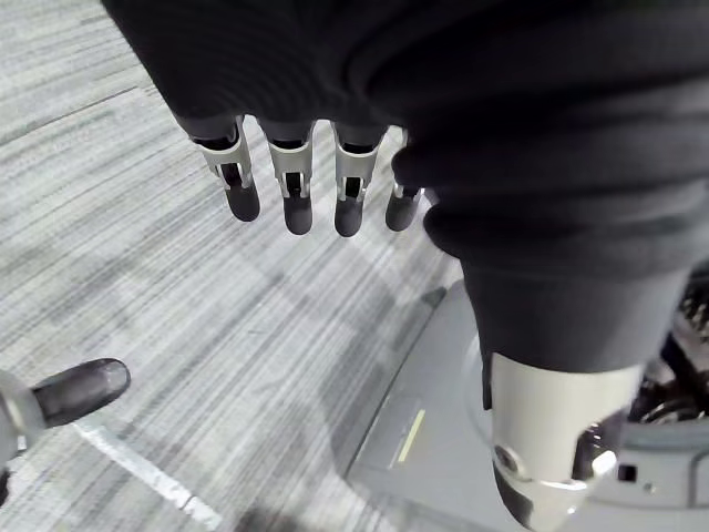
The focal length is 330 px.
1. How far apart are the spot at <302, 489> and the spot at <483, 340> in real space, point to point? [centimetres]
58.0
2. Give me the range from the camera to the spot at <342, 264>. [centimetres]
68.7
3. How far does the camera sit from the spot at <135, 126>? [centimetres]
55.8
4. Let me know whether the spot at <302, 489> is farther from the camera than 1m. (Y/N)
N
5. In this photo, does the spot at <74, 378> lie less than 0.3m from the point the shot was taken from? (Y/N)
N
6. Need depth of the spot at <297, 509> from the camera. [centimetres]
52.4
